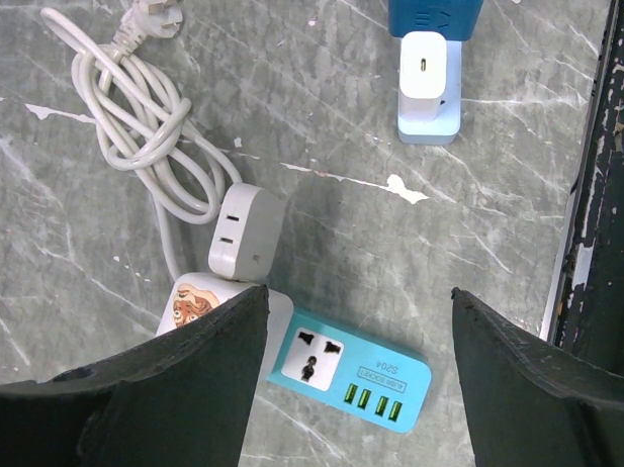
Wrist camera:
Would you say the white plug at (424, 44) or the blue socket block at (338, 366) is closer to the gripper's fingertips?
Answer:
blue socket block
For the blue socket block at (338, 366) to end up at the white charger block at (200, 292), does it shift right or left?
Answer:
left
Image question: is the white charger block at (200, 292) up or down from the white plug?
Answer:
down
